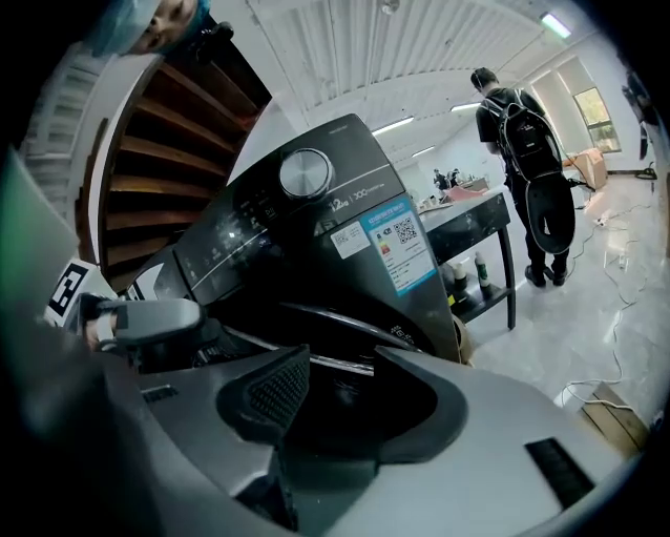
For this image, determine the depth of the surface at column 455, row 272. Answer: Looks like 952 millimeters.
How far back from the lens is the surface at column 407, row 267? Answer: Approximately 189 millimeters.
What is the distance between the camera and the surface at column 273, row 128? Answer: Approximately 1385 millimeters.
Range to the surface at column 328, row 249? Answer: I'd estimate 190 millimeters.
